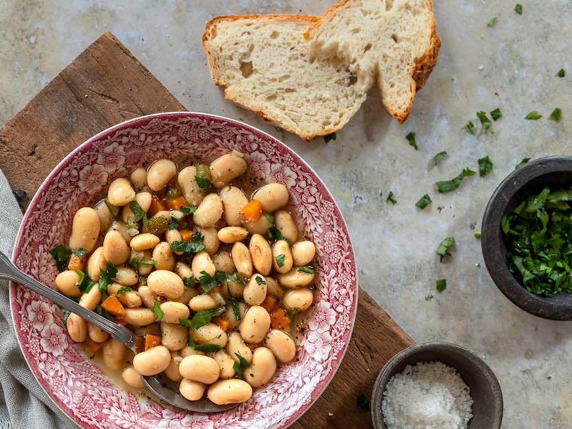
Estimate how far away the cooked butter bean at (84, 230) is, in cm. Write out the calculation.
Endpoints: (86, 206), (77, 250)
Actual size: about 2.7 cm
Apparent size = sqrt((86 - 77)^2 + (250 - 206)^2) = 45 px
Focal length: about 1200 px
Distance from the camera = focal length * actual size / apparent size = 1200 * 2.7 / 45 = 72.0 cm
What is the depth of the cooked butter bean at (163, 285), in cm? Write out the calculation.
Endpoints: (147, 285), (184, 285)
Actual size: about 2.2 cm
Apparent size = 184 - 147 = 37 px
Distance from the camera = focal length * actual size / apparent size = 1200 * 2.2 / 37 = 71.4 cm
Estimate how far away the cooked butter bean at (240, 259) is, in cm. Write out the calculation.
Endpoints: (236, 242), (248, 277)
Actual size: about 2.2 cm
Apparent size = sqrt((248 - 236)^2 + (277 - 242)^2) = 37 px
Distance from the camera = focal length * actual size / apparent size = 1200 * 2.2 / 37 = 71.4 cm
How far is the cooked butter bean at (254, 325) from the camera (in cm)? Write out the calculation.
Endpoints: (264, 307), (246, 342)
Actual size: about 2.3 cm
Apparent size = sqrt((264 - 246)^2 + (342 - 307)^2) = 39 px
Distance from the camera = focal length * actual size / apparent size = 1200 * 2.3 / 39 = 70.8 cm
